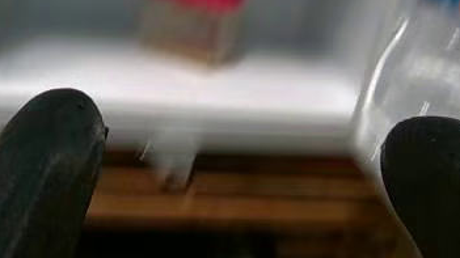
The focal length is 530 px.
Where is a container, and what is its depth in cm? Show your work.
Pixel: (190, 15)
Edges: (141, 4), (238, 28)
Span in pixels = √((238 - 141)² + (28 - 4)²) = 100 px
Physical span ≈ 9.0 cm
Depth = focal length · physical span / span in pixels = 530 · 9.0 / 100 = 47.7 cm
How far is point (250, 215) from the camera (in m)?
0.38
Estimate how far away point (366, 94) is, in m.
0.33
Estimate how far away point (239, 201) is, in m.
0.39
